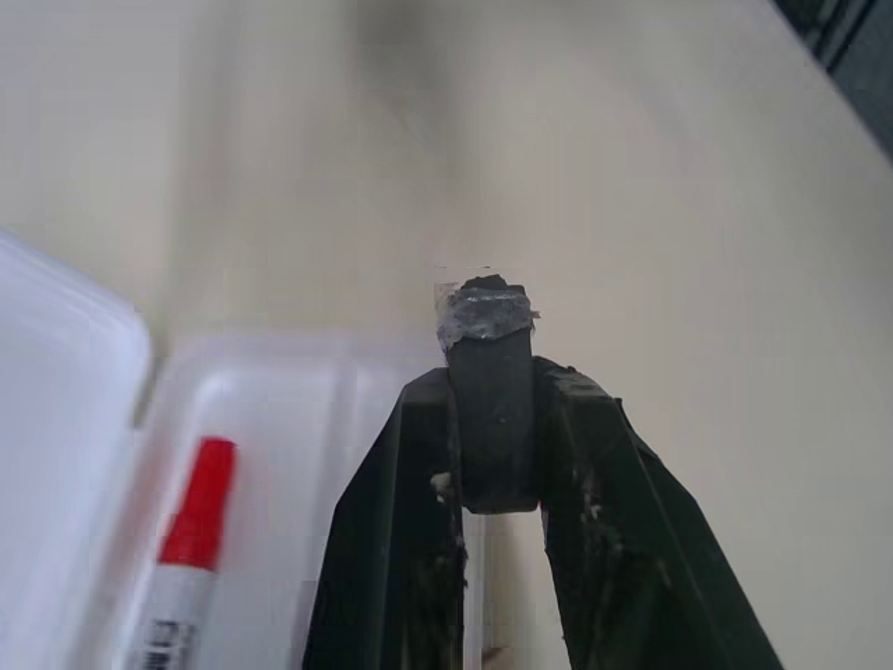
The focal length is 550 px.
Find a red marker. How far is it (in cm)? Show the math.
Position in the image: (182, 586)
Endpoints: (162, 549), (215, 564)
Apparent span = √((215 - 162)² + (564 - 549)²) = 55 px
True span ≈ 1.4 cm
Distance = focal length × true span / apparent span = 550 × 1.4 / 55 = 14.0 cm
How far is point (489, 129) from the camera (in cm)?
21.9
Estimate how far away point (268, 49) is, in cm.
25.9
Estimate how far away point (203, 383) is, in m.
0.17
